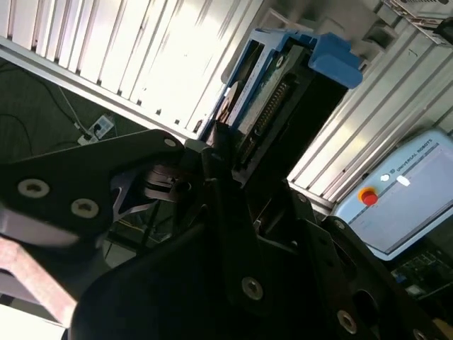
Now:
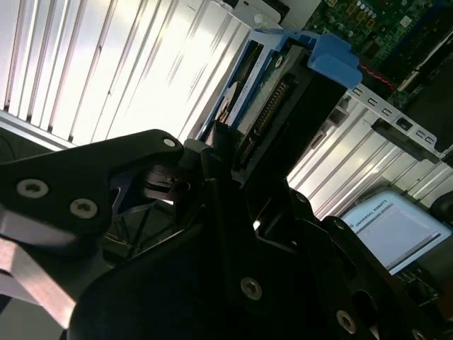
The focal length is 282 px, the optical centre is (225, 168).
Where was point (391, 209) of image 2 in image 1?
[436, 150]
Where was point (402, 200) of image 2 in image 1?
[448, 141]
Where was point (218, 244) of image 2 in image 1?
on the gripper
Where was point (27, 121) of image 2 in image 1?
[54, 62]
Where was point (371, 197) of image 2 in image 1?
[415, 137]
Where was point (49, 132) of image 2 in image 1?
[77, 74]
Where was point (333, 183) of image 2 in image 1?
[373, 125]
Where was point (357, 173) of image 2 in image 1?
[401, 112]
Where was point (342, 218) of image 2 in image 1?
[384, 163]
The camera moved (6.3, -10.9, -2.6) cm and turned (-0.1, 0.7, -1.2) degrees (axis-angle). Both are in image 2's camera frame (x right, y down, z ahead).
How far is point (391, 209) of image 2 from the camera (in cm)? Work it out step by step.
Match in image 1: (436, 150)
Lens distortion: small
Corrected for the turn = (436, 150) rotated by (0.1, -0.7, 1.2) degrees = (431, 154)
Disparity in y = 154 - 209 = -55 px
Pixels from centre = 154 - 168 = -14 px
Depth = (focal length * move down - pixels from centre * move ahead) / disparity = (282 * (-10.9) - (-14) * (-2.6)) / (-55) = (-3073.8 - 36.4) / (-55) = -3110.2 / (-55) = 56.5 cm
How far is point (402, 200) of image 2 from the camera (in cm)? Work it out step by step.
Match in image 1: (448, 141)
Lens distortion: too large to triangulate
Estimated depth: about 54.7 cm
